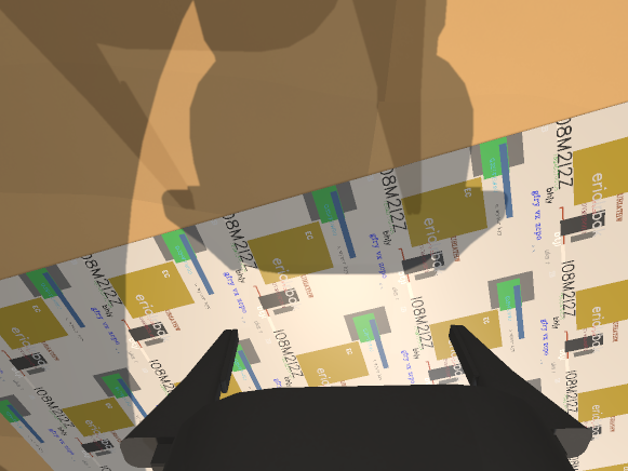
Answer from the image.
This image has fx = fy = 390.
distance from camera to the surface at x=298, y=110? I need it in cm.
12.8 cm
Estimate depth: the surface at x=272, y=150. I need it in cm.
13.4 cm
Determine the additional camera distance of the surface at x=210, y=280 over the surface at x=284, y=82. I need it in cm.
3.3 cm
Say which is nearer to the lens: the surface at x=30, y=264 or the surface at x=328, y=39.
The surface at x=328, y=39
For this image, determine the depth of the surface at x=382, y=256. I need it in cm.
15.2 cm
